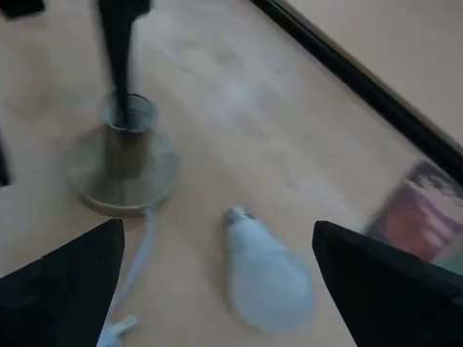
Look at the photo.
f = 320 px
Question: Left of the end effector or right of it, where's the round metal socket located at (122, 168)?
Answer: Left

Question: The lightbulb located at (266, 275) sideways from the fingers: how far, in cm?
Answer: Right 5.1 cm

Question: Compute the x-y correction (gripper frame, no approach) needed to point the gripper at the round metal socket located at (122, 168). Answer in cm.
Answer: Left 6.8 cm, down 3.0 cm

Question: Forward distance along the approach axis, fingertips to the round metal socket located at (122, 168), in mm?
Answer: 149 mm

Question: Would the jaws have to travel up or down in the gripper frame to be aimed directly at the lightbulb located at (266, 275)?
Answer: Down

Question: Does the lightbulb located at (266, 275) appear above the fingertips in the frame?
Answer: No

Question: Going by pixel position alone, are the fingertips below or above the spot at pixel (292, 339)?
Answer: Above

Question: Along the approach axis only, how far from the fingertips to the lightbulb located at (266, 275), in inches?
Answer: 4.6 in

